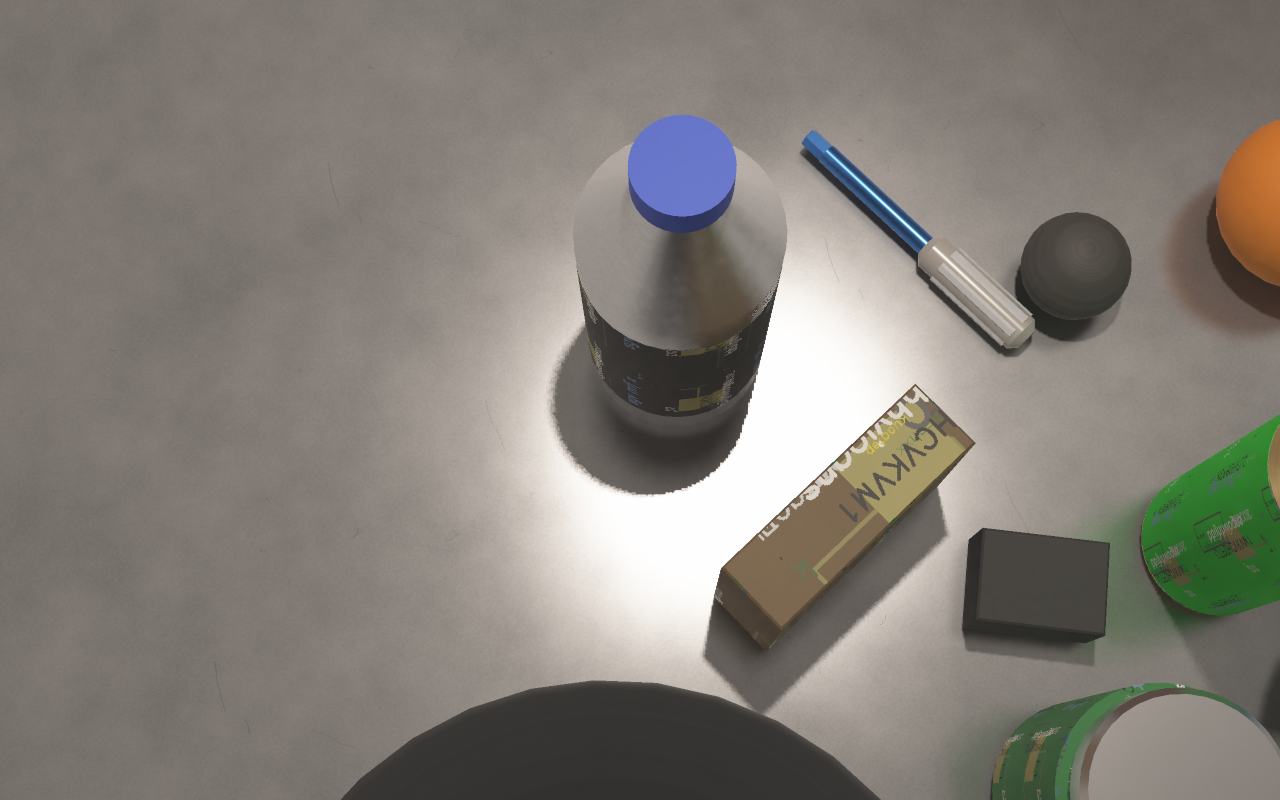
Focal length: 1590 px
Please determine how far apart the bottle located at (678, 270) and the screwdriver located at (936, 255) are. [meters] That's roughly 0.169 m.
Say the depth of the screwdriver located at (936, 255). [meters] Roughly 0.598 m from the viewpoint.
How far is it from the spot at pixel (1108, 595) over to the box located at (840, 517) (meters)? ~0.130 m
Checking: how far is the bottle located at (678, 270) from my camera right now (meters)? The camera is 0.463 m from the bottle located at (678, 270).
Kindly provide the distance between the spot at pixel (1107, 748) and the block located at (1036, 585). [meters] About 0.107 m, straight-line.
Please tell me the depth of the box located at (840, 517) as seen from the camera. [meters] Looks like 0.514 m.
